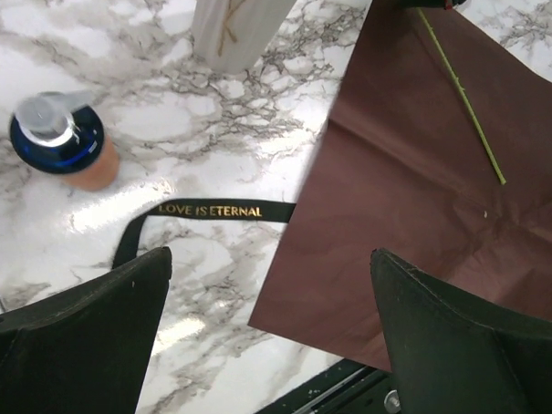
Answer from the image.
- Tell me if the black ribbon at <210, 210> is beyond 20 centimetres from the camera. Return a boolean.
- true
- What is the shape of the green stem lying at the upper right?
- It is long, thin and nearly straight, with a slight curve.
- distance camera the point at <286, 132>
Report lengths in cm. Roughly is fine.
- 44 centimetres
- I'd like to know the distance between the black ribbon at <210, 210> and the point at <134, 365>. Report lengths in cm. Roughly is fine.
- 29 centimetres
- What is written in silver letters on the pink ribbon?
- The ribbon is dark, with gold letters reading "LOVE IS ETERNAL".
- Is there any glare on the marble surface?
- Yes, bright patches of reflected light show on the marble at the left and lower left.
